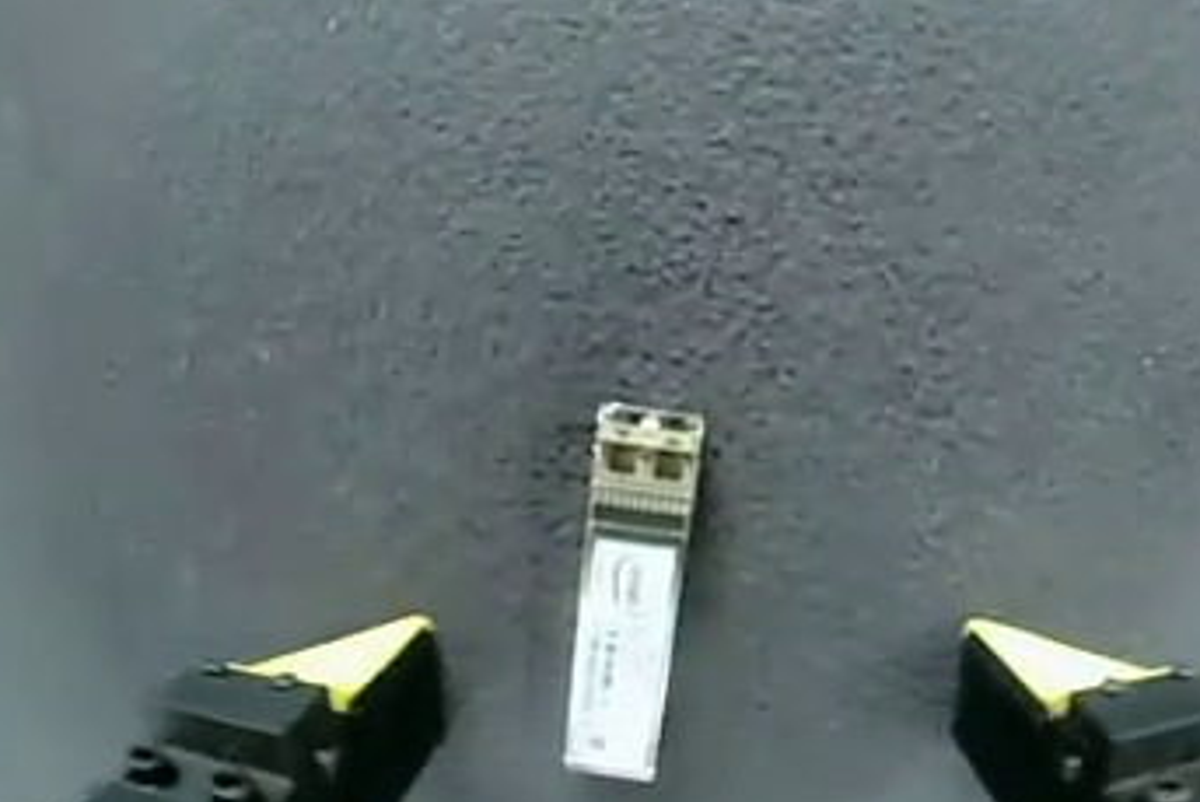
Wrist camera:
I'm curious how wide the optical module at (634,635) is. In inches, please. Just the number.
0.5
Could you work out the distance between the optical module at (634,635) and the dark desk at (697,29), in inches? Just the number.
3.4
